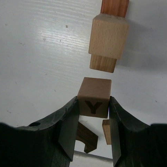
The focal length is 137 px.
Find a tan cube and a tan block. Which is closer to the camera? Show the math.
Tan cube: pixel (94, 91), depth ≈ 13.4 cm
Tan block: pixel (103, 63), depth ≈ 16.0 cm
Depths: 13.4 < 16.0
Closer: tan cube
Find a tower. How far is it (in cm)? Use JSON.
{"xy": [107, 45], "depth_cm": 11.8}
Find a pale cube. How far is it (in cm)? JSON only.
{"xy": [109, 29], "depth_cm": 11.1}
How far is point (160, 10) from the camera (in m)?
0.164
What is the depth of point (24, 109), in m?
0.275
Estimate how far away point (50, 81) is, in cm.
23.3
